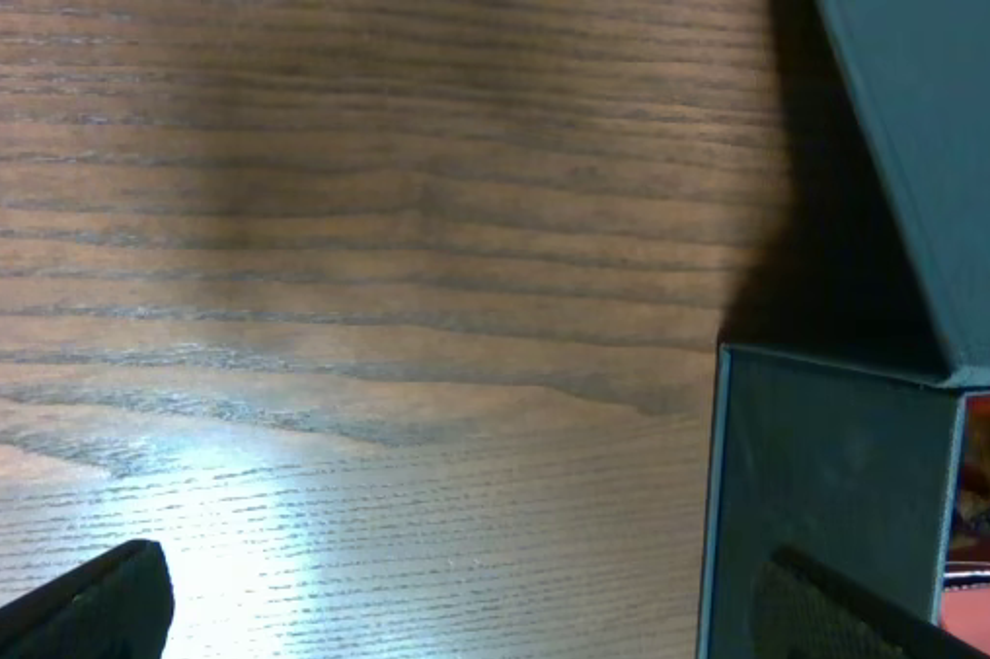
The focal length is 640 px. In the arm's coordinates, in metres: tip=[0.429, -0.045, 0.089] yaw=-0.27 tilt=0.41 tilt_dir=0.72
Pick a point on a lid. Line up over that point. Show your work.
Lid: at (953, 65)
Spot straight below the gripper: (375, 427)
Error right in the image: about 0.148 m
Error up in the image: about 0.102 m
Image right, in the arm's axes = (cos(yaw), sin(yaw)) = (cos(-0.27), sin(-0.27)) = (0.964, -0.267)
Image up, in the arm's axes = (-sin(yaw), cos(yaw)) = (0.267, 0.964)
Move = error right * image right + error up * image up = 0.148 * (0.964, -0.267) + 0.102 * (0.267, 0.964) = (0.170, 0.059) m
Target = tip + move = (0.429, -0.045) + (0.170, 0.059) = (0.599, 0.014) m
Distance to move = sqrt(0.170^2 + 0.059^2) = 0.180 m
Already lined up (within 0.02 m)? 0.180 >= 0.02, so no
